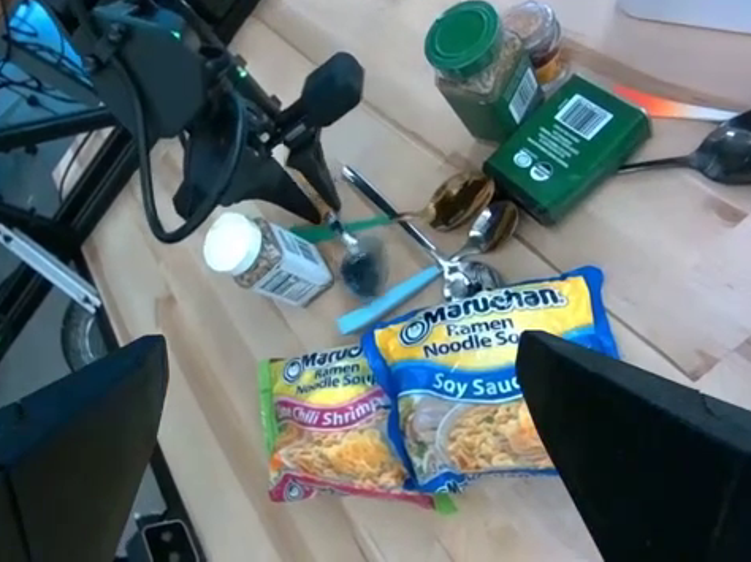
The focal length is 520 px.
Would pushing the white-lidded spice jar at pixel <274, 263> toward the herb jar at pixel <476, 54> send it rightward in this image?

yes

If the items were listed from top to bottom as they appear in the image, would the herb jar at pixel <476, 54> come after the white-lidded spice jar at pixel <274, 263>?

no

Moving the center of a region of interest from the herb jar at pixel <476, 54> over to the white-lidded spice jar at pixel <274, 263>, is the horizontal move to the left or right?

left

